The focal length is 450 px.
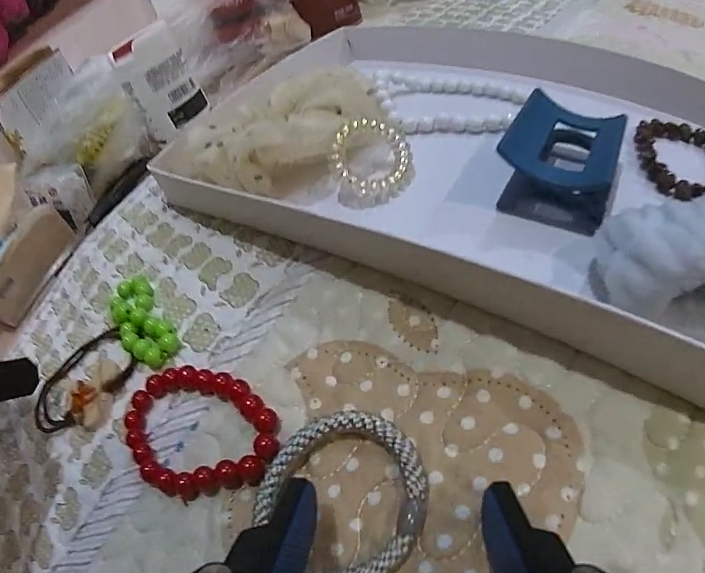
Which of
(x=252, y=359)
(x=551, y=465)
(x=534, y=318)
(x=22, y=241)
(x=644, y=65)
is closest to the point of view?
(x=551, y=465)

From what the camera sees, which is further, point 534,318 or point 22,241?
point 22,241

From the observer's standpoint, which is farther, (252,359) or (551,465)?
(252,359)

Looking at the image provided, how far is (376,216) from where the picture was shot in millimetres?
205

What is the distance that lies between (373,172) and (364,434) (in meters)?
0.14

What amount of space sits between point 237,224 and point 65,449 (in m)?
0.15

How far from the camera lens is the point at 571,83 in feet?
0.83

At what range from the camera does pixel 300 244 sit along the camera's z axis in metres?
0.21

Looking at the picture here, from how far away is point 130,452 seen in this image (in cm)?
16.2

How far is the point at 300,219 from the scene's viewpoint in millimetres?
179

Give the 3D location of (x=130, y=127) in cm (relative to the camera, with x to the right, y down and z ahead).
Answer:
(-18.8, -14.3, 32.8)

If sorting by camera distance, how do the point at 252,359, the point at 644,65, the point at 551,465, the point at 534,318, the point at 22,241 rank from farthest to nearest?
the point at 22,241 → the point at 644,65 → the point at 252,359 → the point at 534,318 → the point at 551,465

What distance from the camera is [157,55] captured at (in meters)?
0.28

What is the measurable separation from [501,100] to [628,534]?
0.25 metres

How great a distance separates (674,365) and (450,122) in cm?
17.5

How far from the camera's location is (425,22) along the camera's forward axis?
40.4 cm

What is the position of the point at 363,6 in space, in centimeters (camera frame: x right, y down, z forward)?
(0.4, -37.9, 50.8)

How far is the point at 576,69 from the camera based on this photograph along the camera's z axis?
0.24m

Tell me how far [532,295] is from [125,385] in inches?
6.99

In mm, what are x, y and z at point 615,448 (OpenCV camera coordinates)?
(81, 47, 113)

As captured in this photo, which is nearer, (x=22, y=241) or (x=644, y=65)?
(x=644, y=65)

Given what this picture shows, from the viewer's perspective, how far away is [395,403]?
0.474 ft

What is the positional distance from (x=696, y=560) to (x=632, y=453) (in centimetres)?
4.2
